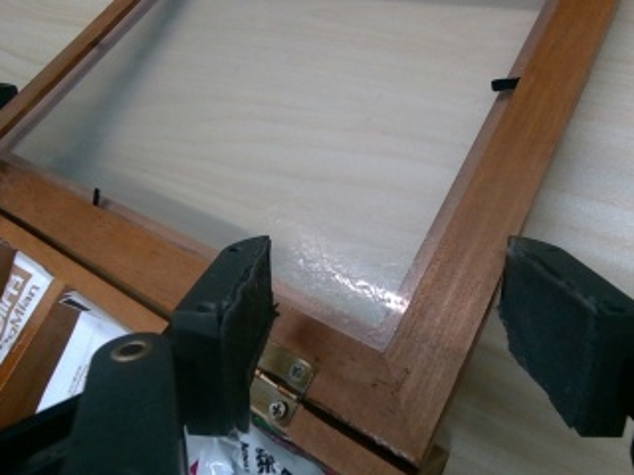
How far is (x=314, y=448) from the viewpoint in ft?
0.313

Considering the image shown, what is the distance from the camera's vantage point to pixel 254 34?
235 millimetres

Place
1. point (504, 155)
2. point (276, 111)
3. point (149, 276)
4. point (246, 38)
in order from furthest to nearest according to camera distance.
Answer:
1. point (246, 38)
2. point (276, 111)
3. point (149, 276)
4. point (504, 155)

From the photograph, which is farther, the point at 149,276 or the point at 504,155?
the point at 149,276

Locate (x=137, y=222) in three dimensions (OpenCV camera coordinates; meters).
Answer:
(-0.062, -0.005, 0.155)

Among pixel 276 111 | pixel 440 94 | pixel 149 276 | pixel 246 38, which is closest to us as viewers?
pixel 149 276

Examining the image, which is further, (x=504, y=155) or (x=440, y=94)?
(x=440, y=94)

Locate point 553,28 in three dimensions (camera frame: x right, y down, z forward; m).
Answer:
(0.076, -0.068, 0.133)

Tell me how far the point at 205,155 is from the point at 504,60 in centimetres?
14.3

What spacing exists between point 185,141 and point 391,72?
0.111 m

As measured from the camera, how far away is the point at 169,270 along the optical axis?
0.136m

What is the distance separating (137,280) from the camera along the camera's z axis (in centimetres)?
13.9

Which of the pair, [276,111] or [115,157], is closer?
[276,111]

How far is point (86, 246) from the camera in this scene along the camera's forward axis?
6.12 inches

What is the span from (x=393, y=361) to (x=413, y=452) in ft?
0.064

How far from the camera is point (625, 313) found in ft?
0.204

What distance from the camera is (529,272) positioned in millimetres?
81

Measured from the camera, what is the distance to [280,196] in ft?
0.623

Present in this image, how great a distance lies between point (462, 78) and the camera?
171mm

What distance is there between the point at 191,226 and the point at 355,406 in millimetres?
135

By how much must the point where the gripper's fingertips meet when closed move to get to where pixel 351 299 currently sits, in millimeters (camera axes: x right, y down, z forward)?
(-4, 17, 48)

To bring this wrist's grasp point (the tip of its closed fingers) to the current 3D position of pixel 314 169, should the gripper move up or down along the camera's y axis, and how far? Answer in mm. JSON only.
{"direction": "up", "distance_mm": 36}

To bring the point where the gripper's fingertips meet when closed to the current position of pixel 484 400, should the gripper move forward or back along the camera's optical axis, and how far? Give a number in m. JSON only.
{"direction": "forward", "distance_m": 0.018}

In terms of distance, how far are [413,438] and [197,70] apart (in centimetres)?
22.4

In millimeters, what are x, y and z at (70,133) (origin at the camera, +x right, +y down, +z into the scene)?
(-151, -64, 275)

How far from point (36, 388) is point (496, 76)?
0.660 ft

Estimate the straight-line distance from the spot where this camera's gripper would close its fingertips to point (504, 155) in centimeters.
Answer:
4.6
